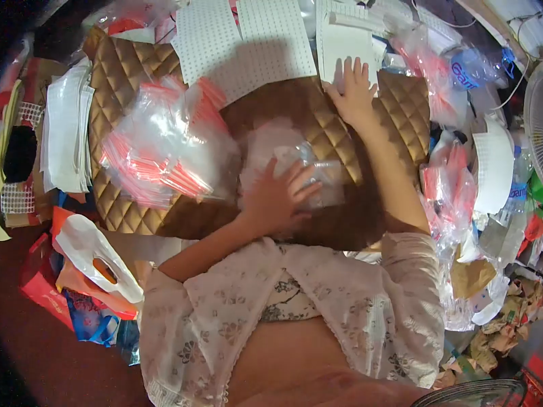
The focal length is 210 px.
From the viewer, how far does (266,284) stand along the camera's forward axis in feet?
0.763

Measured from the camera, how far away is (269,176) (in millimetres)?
360

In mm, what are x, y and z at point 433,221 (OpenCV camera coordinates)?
(350, 37, 354)

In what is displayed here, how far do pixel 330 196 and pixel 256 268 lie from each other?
203mm

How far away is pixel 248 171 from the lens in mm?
364

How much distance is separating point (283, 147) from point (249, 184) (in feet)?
0.290

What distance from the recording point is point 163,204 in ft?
1.216

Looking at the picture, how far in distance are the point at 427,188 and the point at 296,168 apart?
0.983 feet

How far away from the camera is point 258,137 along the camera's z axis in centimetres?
36.3

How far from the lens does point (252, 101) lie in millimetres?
357

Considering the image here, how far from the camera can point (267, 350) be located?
161mm

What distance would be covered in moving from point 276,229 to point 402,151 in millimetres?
321

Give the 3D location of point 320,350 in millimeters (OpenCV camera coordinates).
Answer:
(43, 142, 161)

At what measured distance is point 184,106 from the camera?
1.090 feet

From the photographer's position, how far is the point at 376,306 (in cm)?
18.2

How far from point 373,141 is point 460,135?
32.3cm

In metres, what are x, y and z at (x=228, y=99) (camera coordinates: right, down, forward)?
(-0.084, -0.196, 0.355)

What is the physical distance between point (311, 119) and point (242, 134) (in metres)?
0.133
